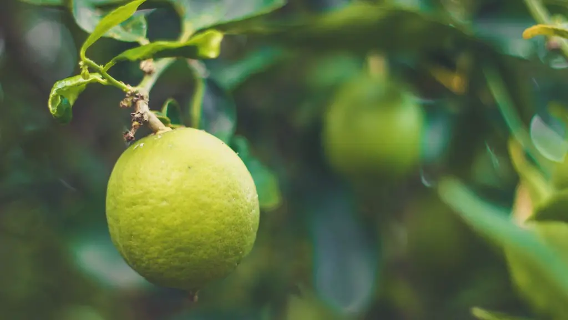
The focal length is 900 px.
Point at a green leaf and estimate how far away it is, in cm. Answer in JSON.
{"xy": [175, 48], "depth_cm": 34.1}
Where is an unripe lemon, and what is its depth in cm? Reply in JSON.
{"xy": [182, 208], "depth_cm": 32.4}
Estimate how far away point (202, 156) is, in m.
0.33
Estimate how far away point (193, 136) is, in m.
0.34
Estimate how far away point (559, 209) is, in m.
0.39
